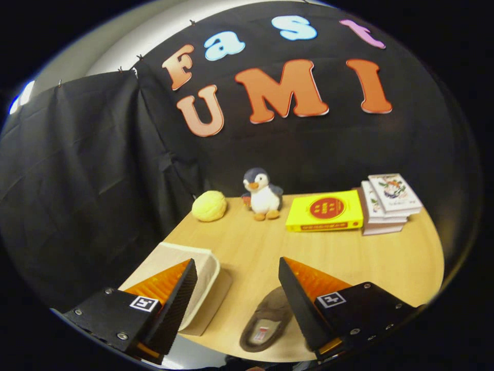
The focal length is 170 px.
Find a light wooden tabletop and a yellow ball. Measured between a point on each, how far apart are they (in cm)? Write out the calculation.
Light wooden tabletop: at (364, 263), depth ≈ 33.2 cm
Yellow ball: at (210, 206), depth ≈ 75.9 cm
Difference in the image plane ≈ 50.2 cm
Depth difference = 75.9 − 33.2 = 42.7 cm
Total distance = √(difference in the image plane² + depth difference²) = √(50.2² + 42.7²) = 65.9 cm
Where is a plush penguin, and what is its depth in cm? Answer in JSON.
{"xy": [262, 194], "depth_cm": 67.7}
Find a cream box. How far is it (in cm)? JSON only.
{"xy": [201, 278], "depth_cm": 31.0}
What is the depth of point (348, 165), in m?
0.65
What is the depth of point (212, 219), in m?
0.78
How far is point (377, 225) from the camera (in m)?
0.39
